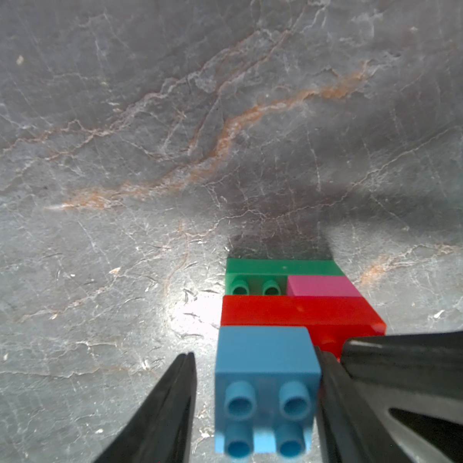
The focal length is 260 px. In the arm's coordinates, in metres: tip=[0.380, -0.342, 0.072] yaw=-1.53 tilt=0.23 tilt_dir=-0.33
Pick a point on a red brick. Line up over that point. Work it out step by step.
Red brick: pixel (297, 312)
Where the gripper would land: (250, 372)
Offset right in the image ≈ 0.020 m
Offset up in the image ≈ 0.015 m
Image right, in the arm's axes = (cos(yaw), sin(yaw)) = (cos(-1.53), sin(-1.53)) = (0.041, -0.999)
Image up, in the arm's axes = (-sin(yaw), cos(yaw)) = (0.999, 0.041)
Move = offset right * image right + offset up * image up = 0.020 * (0.041, -0.999) + 0.015 * (0.999, 0.041) = (0.016, -0.019) m
Goal = tip + move = (0.380, -0.342) + (0.016, -0.019) = (0.396, -0.361) m
Length of the move = sqrt(0.016^2 + (-0.019)^2) = 0.025 m
Lined up before moving (within 0.02 m)? 0.025 >= 0.02, so no
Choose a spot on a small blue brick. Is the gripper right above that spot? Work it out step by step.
Small blue brick: pixel (262, 361)
Where the gripper would land: (250, 372)
Offset right in the image ≈ 0.003 m
Offset up in the image ≈ 0.015 m
Image right, in the arm's axes = (cos(yaw), sin(yaw)) = (cos(-1.53), sin(-1.53)) = (0.041, -0.999)
Image up, in the arm's axes = (-sin(yaw), cos(yaw)) = (0.999, 0.041)
Move = offset right * image right + offset up * image up = 0.003 * (0.041, -0.999) + 0.015 * (0.999, 0.041) = (0.015, -0.002) m
Goal = tip + move = (0.380, -0.342) + (0.015, -0.002) = (0.395, -0.344) m
Length of the move = sqrt(0.015^2 + (-0.002)^2) = 0.015 m
Lined up (within 0.02 m)? 0.015 < 0.02, so yes
